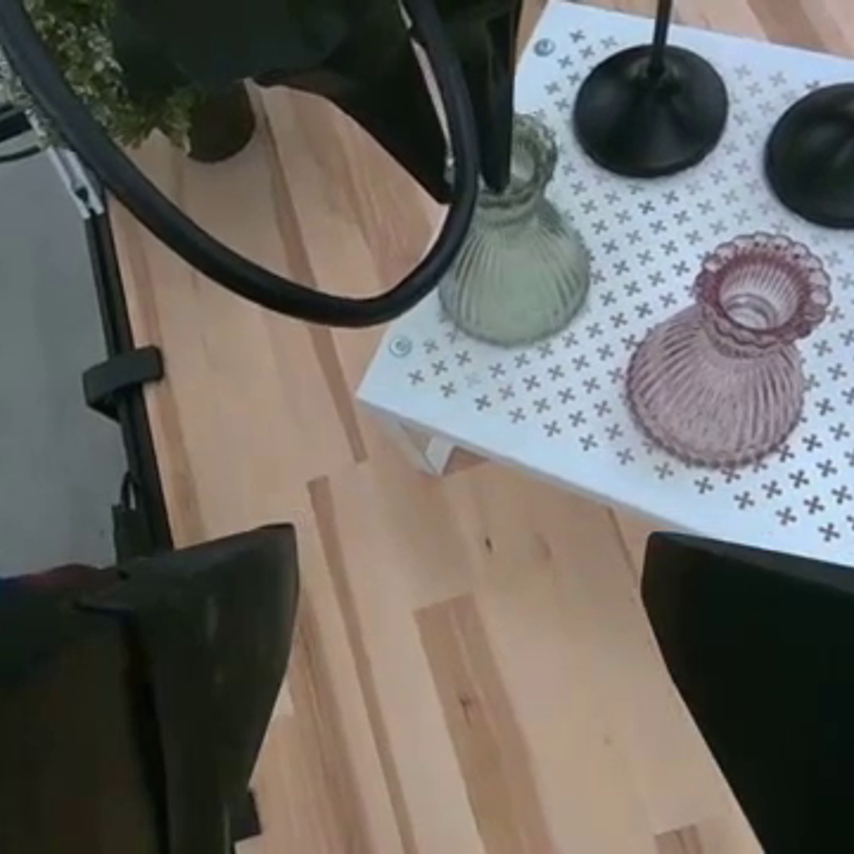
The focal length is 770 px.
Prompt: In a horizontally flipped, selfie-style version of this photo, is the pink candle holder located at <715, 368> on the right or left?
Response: left

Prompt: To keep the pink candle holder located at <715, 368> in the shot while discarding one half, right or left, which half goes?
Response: left

